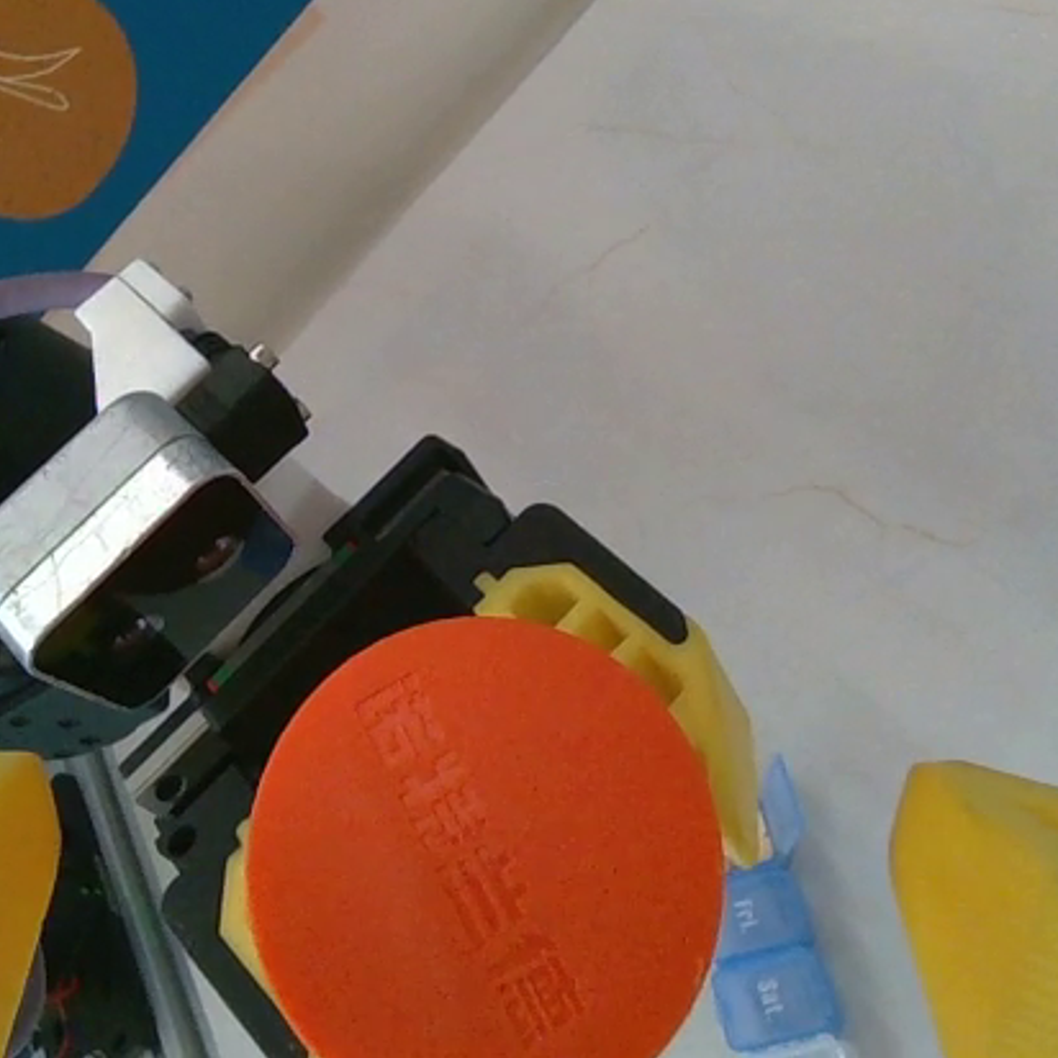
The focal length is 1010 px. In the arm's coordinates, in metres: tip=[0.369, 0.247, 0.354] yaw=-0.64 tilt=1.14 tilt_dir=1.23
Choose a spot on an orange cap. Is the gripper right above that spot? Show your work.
Orange cap: at (491, 843)
Where the gripper would land: (533, 829)
Error right in the picture ≈ -0.004 m
Error up in the picture ≈ -0.001 m
Picture right, in the arm's axes = (cos(yaw), sin(yaw)) = (cos(-0.64), sin(-0.64)) = (0.802, -0.597)
Picture up, in the arm's axes = (-sin(yaw), cos(yaw)) = (0.597, 0.802)
Move = error right * picture right + error up * picture up = -0.004 * (0.802, -0.597) + (-0.001) * (0.597, 0.802) = (-0.004, 0.002) m
Goal = tip + move = (0.369, 0.247) + (-0.004, 0.002) = (0.365, 0.249) m
Distance to move = sqrt((-0.004)^2 + 0.002^2) = 0.004 m
Lined up (within 0.02 m)? 0.004 < 0.02, so yes
